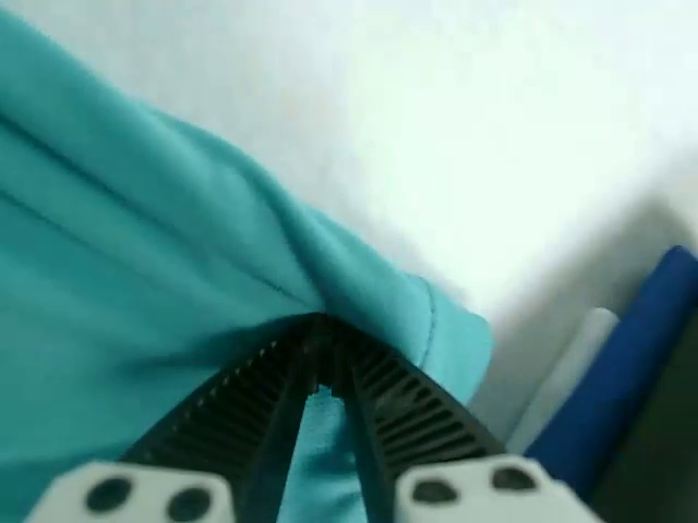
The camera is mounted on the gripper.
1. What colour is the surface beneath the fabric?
White or pale grey
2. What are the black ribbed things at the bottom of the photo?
They are the fingers of the gripper.
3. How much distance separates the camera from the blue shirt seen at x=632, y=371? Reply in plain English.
Judging by eye, the blue shirt seen at x=632, y=371 is 112 mm from the camera.
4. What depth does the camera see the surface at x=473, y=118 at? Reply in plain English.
In this image, the depth of the surface at x=473, y=118 is roughly 121 mm.
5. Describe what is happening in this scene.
A gripper with black ribbed fingers is at a piece of teal fabric lying on a pale surface. On the right side there are a few other items, white, dark blue and dark-coloured, lying side by side. The view is close up and somewhat blurry.
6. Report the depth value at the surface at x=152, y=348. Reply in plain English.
The surface at x=152, y=348 has a depth from the camera of 114 mm.
